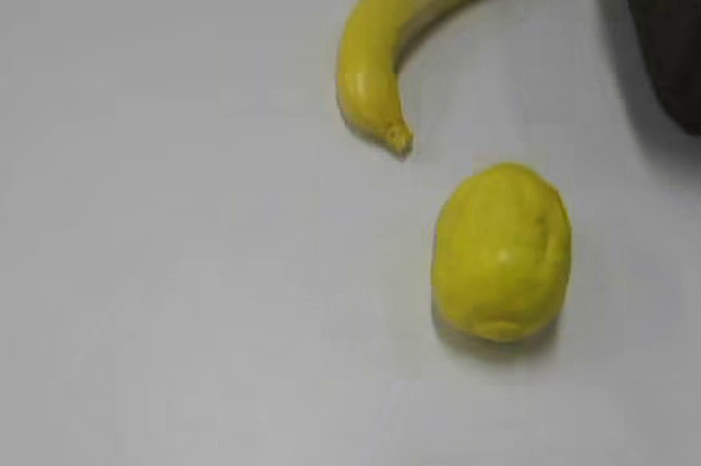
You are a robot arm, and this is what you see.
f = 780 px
### To push the lemon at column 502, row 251 aside, should the gripper travel along the right or left part of the frame?
Right.

### With y pointing up, when moving the mouse from the lemon to the banana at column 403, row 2, is the vertical offset negative or positive?
Positive.

### For the quickest grab of the lemon, should the gripper parked at the left or right edge of the picture be used?
Right.

